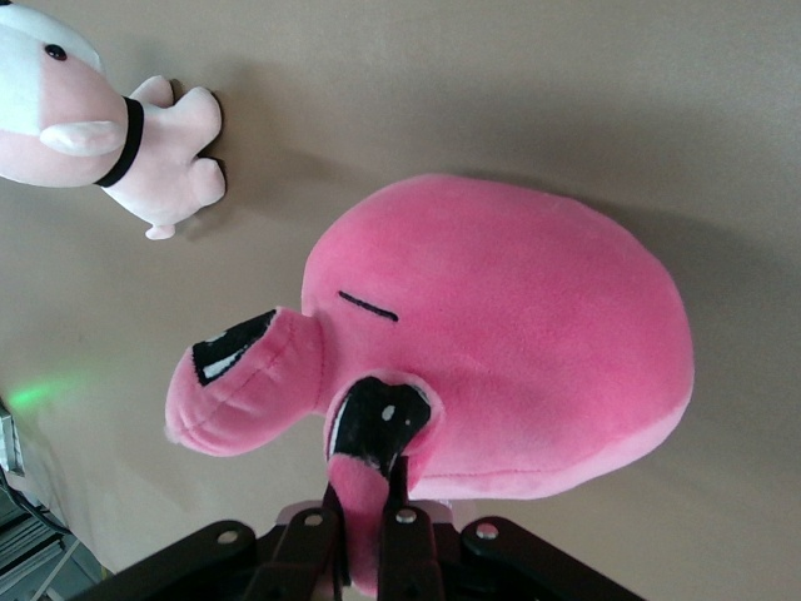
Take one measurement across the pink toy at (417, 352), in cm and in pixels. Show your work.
True size ~ 13.8 cm
Edge pixels: (320, 240), (541, 496)
Size in pixels = sqrt((541 - 320)**2 + (496 - 240)**2) = 338 px
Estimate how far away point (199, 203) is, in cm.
42.4
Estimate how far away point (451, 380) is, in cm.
17.3
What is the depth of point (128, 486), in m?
0.737
